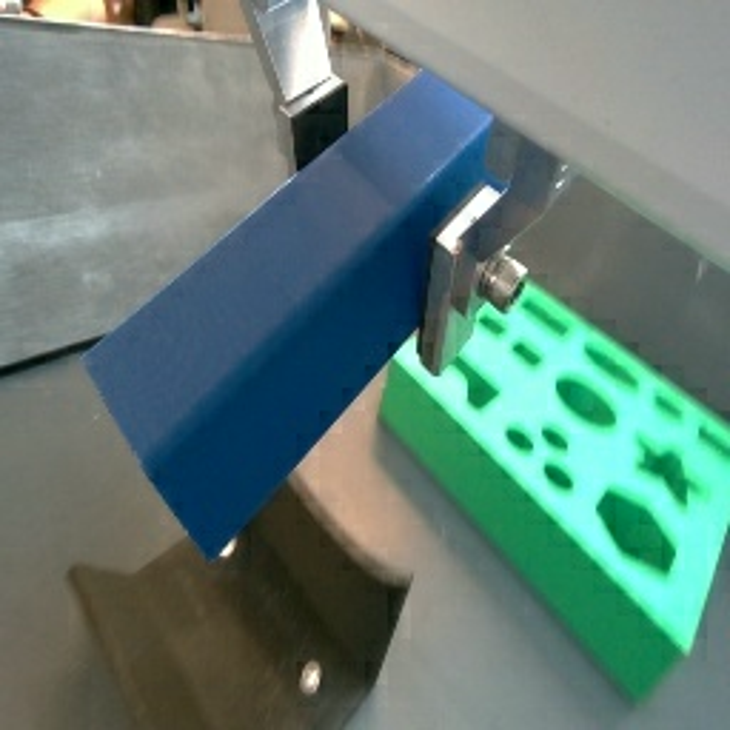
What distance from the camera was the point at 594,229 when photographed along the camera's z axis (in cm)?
51.3

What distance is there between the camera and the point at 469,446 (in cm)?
31.8

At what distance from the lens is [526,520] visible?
0.296 meters

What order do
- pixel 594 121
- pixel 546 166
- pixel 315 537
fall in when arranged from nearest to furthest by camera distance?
pixel 594 121 < pixel 546 166 < pixel 315 537

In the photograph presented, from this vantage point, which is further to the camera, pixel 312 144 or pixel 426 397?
pixel 426 397

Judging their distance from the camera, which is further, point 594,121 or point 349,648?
point 349,648

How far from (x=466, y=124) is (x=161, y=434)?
4.17 inches

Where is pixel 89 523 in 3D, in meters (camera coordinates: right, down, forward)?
(-0.160, 0.071, 0.265)

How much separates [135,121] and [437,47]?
16.29 inches

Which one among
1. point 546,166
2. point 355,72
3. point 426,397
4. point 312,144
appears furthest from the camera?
point 355,72

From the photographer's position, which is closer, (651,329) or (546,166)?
(546,166)

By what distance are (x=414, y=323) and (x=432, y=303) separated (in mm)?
12

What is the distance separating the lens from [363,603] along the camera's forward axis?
0.220 m

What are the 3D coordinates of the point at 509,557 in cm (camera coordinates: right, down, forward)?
(10.7, 10.2, 31.3)

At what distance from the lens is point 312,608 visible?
253 millimetres

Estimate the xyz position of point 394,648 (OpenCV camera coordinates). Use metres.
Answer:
(0.022, 0.124, 0.258)

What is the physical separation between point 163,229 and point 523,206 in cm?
37.3

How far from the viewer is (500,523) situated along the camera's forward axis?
312 millimetres

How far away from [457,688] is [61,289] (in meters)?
0.354

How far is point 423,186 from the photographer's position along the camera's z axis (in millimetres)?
123

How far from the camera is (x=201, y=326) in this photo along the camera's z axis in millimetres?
108

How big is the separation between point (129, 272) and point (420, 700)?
333 mm

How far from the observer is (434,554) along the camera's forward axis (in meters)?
0.305
